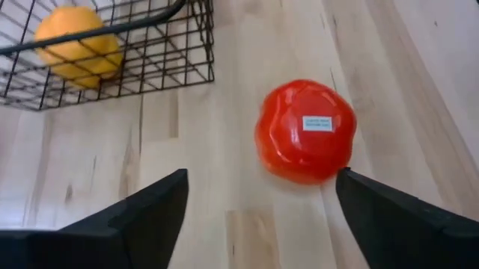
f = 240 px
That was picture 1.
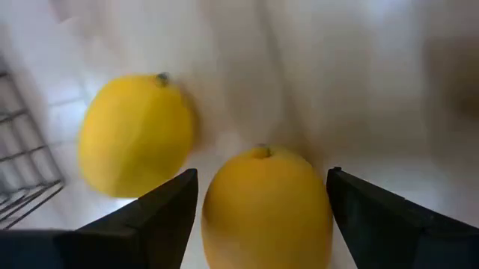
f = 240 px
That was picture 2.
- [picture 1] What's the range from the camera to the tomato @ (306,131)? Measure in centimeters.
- That's 16.5 cm.
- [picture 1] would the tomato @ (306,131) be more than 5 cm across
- Yes.
